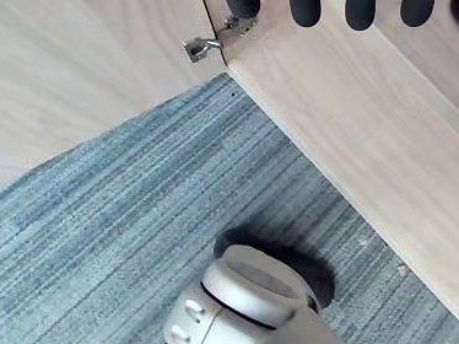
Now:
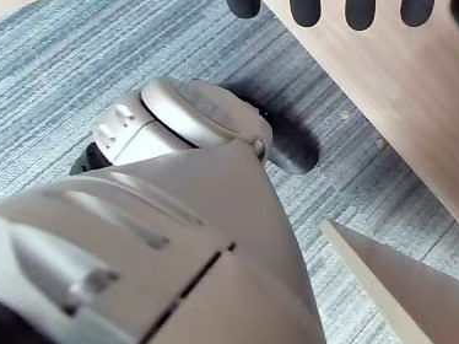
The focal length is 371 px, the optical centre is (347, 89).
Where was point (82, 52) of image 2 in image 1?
[107, 192]
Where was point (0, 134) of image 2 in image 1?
[22, 282]
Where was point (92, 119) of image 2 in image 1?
[111, 262]
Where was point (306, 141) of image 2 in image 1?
[321, 272]
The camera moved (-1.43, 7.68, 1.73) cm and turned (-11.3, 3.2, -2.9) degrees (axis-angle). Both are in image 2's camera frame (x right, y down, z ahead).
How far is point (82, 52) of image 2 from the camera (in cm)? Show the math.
Match in image 1: (107, 192)
Lens distortion: small
With the camera's turn undone = (107, 192) rotated by (11.3, -3.2, 2.9) degrees = (82, 106)
Shift in y = 106 - 52 = 54 px
Pixels from centre = 106 - 89 = 17 px
Depth = (focal length * move down - pixels from centre * move ahead) / shift = (371 * 7.68 - 17 * 1.73) / 54 = (2849.28 - 29.41) / 54 = 2819.87 / 54 = 52.2 cm
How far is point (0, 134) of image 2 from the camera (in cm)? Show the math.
Match in image 1: (22, 282)
Lens distortion: small
With the camera's turn undone = (22, 282) rotated by (11.3, -3.2, 2.9) degrees = (3, 188)
Shift in y = 188 - 134 = 54 px
Pixels from centre = 188 - 89 = 99 px
Depth = (focal length * move down - pixels from centre * move ahead) / shift = (371 * 7.68 - 99 * 1.73) / 54 = (2849.28 - 171.27) / 54 = 2678.01 / 54 = 49.6 cm
